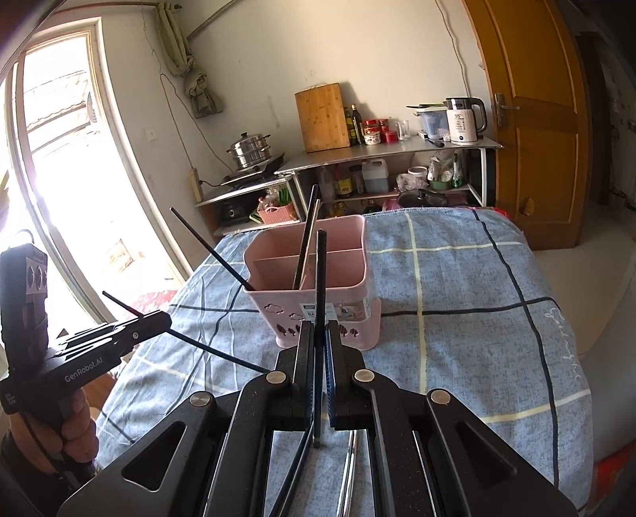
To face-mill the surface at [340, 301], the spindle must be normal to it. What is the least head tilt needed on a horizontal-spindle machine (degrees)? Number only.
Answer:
1
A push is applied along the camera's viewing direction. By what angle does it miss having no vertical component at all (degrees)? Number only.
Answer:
33
